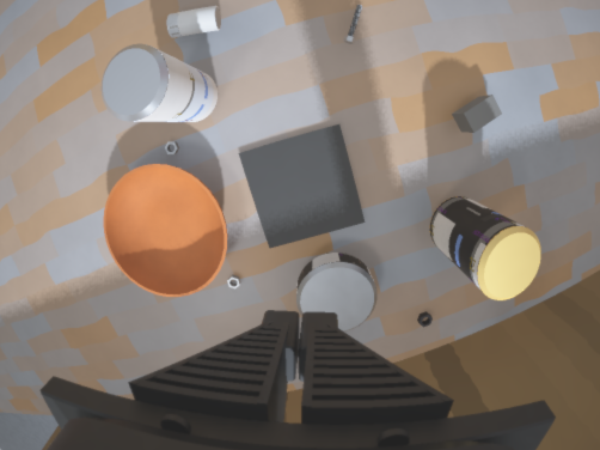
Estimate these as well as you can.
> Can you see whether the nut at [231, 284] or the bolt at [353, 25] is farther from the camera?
The nut
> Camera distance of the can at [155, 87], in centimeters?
About 18.4 cm
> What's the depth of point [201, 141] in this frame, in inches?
About 12.7 in
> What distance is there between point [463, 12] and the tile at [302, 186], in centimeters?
About 26.2 cm
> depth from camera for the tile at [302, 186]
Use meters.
About 0.330 m
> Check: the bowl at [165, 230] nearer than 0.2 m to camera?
No
